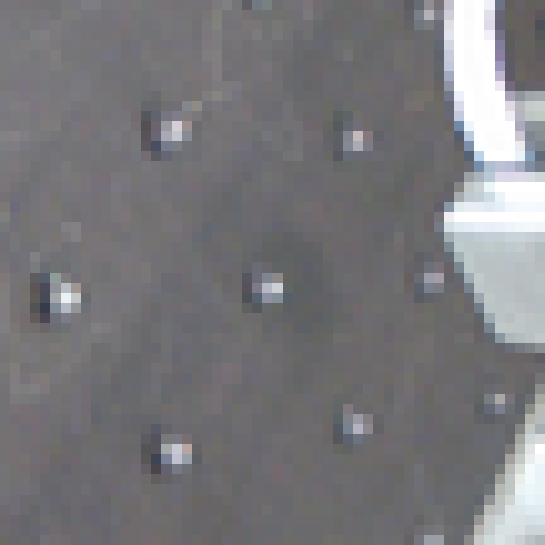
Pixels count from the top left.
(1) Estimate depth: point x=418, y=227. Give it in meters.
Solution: 0.182 m
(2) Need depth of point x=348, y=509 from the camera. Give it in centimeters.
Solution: 17.4 cm
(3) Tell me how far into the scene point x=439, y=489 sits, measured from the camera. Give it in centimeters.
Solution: 18.6 cm
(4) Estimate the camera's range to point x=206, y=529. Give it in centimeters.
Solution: 15.7 cm
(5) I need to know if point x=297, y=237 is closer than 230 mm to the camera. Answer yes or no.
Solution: yes
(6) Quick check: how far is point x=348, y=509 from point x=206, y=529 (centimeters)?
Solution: 2.8 cm
